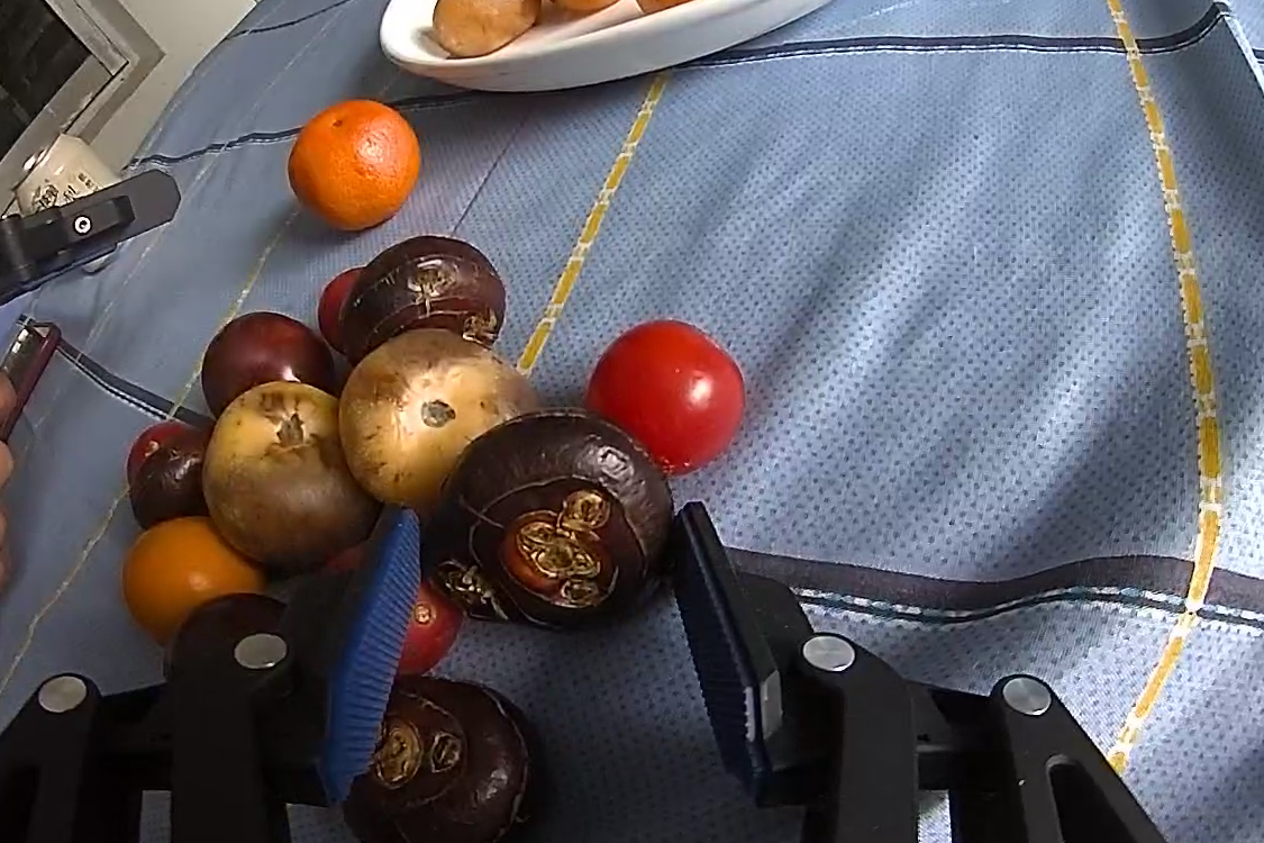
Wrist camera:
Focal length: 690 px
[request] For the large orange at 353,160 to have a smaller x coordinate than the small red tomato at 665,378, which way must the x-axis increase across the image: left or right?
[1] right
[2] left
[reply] [1]
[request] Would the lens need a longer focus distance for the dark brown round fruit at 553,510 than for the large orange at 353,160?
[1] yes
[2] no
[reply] [2]
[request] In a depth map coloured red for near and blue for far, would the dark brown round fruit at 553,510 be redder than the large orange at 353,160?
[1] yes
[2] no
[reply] [1]
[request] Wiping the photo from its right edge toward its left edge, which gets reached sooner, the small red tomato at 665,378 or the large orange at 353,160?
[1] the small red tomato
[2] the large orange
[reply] [1]
